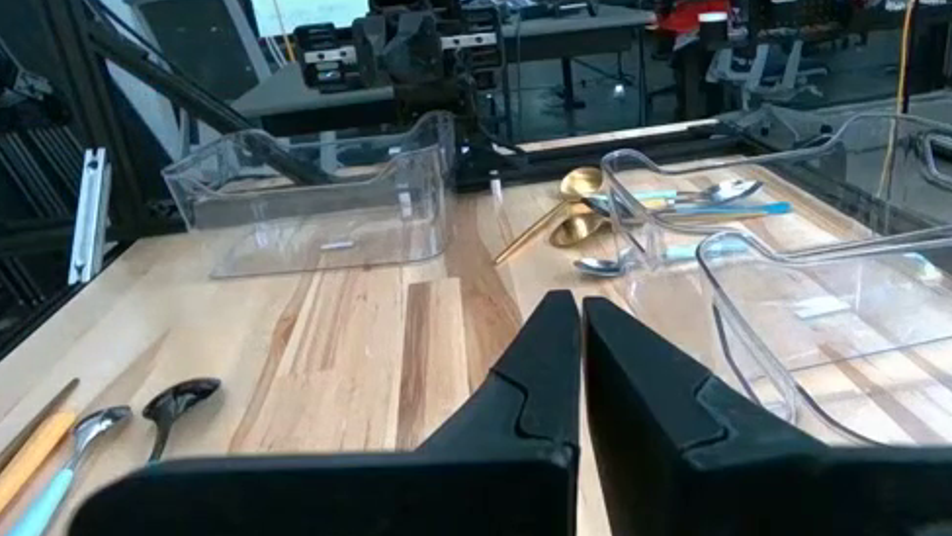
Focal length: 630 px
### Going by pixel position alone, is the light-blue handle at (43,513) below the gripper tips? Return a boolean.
True

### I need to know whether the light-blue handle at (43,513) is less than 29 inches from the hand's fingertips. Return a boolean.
True

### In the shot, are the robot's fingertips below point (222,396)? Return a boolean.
False

